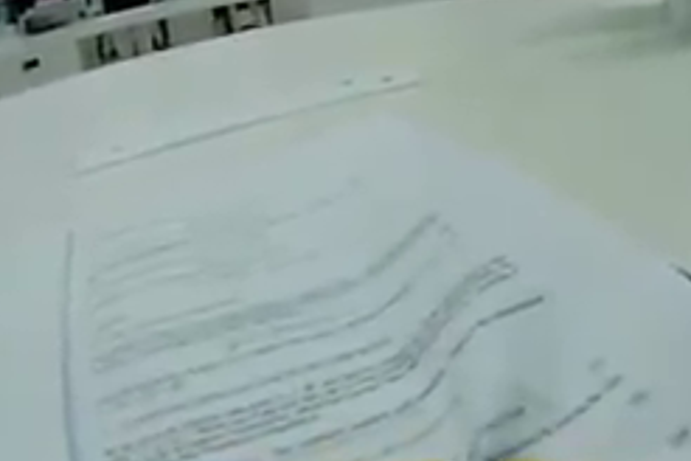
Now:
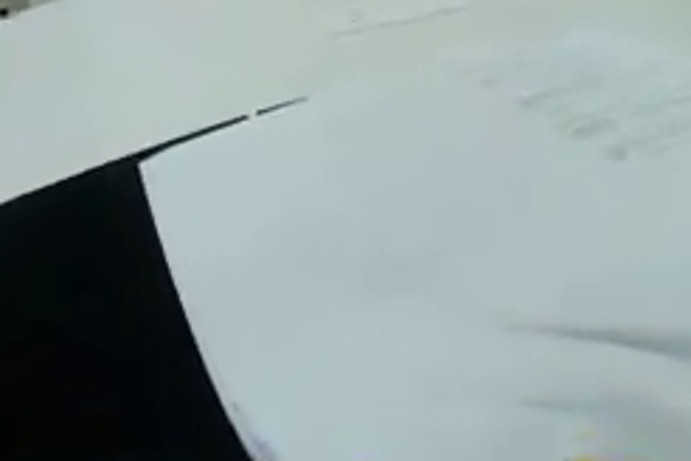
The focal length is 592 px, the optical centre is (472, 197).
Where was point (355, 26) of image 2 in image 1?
[105, 162]
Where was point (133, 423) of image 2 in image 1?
out of view
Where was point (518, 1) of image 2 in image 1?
[323, 107]
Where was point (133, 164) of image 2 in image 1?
out of view
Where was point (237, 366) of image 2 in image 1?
out of view
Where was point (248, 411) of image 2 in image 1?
out of view
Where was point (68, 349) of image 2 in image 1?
out of view
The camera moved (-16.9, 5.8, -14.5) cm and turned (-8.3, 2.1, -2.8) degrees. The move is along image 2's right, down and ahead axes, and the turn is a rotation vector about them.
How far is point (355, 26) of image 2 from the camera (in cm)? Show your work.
Same point in image 1: (105, 162)
Lens distortion: too large to triangulate
Depth by eye ≈ 48.7 cm
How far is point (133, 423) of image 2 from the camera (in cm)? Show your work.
Same point in image 1: out of view, so can't triangulate
Depth by eye ≈ 15.7 cm
